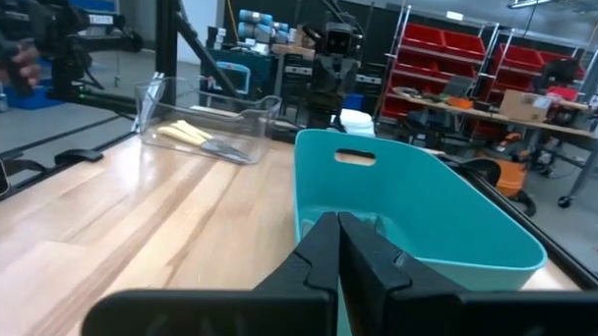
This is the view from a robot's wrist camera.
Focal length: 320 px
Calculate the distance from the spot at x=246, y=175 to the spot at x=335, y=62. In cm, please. Around 23.8 centimetres
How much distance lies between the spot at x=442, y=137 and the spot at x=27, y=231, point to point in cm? Around 288.1 centimetres
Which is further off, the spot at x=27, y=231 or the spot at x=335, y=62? The spot at x=335, y=62
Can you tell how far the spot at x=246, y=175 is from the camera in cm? Around 50.4 centimetres
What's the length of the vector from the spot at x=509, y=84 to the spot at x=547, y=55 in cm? Around 45.5 centimetres
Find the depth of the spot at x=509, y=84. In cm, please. Around 349.3 centimetres
